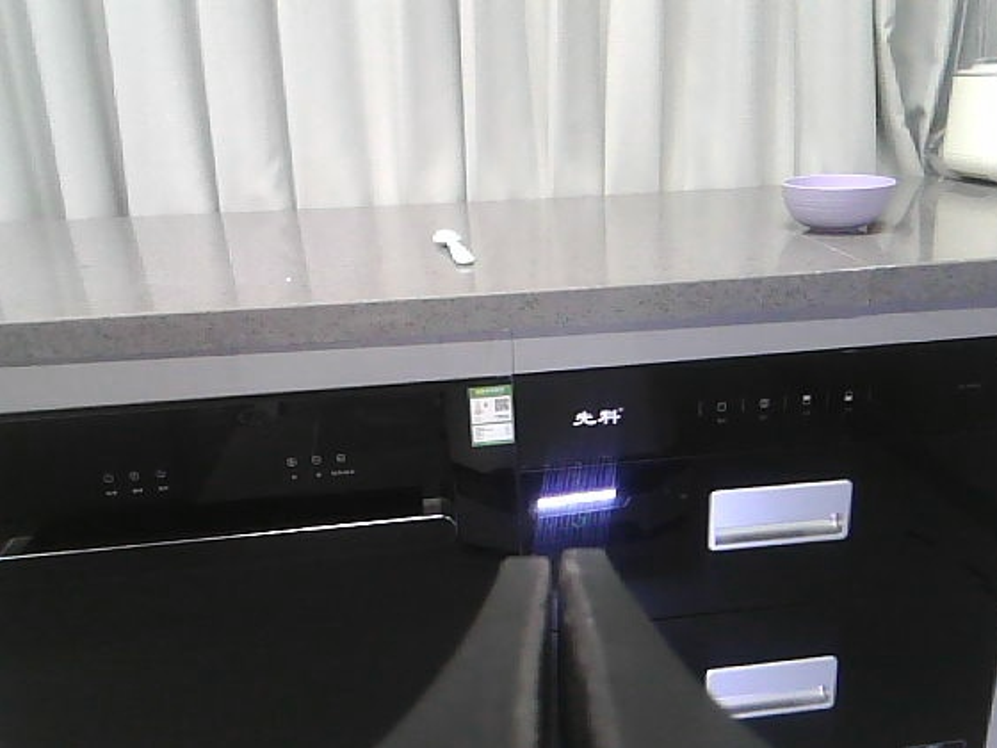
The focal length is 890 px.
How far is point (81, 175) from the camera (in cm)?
139.8
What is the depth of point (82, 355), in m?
0.835
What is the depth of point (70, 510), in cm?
88.8
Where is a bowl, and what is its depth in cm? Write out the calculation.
Position in the image: (826, 203)
Opposite edges: (786, 202), (887, 202)
Size in pixels = 887 - 786 = 101 px
Actual size ≈ 11.4 cm
Distance from the camera = focal length × actual size / size in pixels = 890 × 11.4 / 101 = 100.5 cm
